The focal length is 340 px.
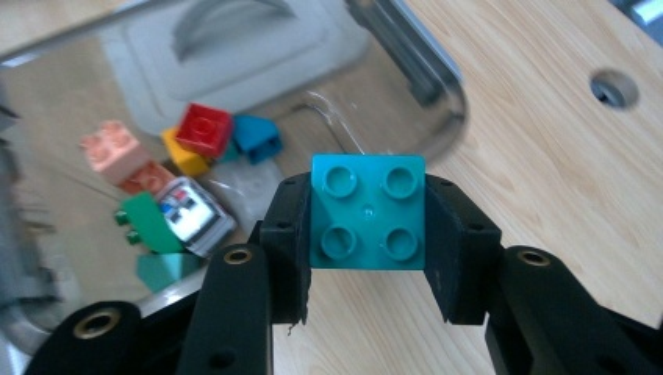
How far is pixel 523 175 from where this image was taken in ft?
1.009

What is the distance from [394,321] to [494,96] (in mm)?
236

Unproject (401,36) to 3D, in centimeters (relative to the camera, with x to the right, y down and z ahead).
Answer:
(4.1, -8.8, 19.8)

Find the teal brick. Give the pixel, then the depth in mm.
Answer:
[368, 213], 97 mm

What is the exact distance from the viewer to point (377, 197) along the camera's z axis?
0.318ft

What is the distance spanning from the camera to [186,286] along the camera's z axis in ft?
0.790

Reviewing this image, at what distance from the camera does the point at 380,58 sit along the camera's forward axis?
13.60 inches

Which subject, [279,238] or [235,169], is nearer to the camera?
[279,238]

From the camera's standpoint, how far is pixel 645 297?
275 millimetres

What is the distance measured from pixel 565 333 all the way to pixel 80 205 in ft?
1.103

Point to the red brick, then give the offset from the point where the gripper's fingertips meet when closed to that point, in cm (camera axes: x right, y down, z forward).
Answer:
[204,130], offset (-10.3, -4.9, 14.0)

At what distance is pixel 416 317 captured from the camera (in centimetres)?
26.3

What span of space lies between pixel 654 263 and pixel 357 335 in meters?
0.258

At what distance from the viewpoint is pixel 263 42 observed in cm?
33.6

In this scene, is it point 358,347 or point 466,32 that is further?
point 466,32

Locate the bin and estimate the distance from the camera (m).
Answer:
(437, 74), 0.187 m

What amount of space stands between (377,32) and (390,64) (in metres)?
0.133

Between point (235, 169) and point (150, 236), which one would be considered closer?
point (150, 236)

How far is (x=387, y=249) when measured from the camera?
0.094 m

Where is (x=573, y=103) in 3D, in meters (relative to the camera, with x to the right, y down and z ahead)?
(0.241, -0.083, 0.336)
